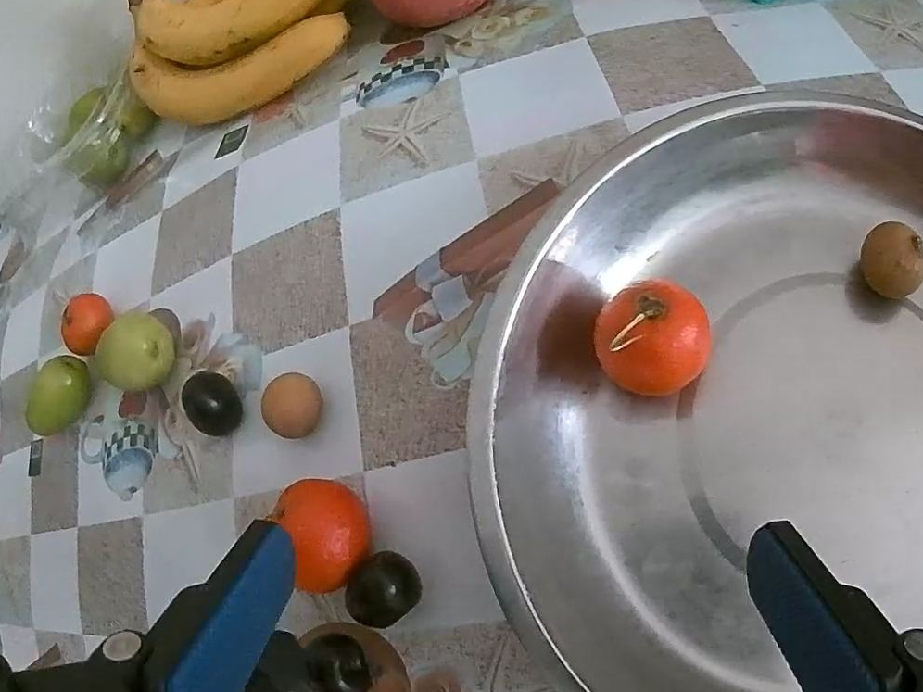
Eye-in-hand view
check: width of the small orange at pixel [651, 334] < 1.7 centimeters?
No
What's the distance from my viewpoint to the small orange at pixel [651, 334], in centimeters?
16.4 centimeters
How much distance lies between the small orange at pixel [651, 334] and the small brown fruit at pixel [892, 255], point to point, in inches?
3.7 inches
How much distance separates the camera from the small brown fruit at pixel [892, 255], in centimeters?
16.1 centimeters
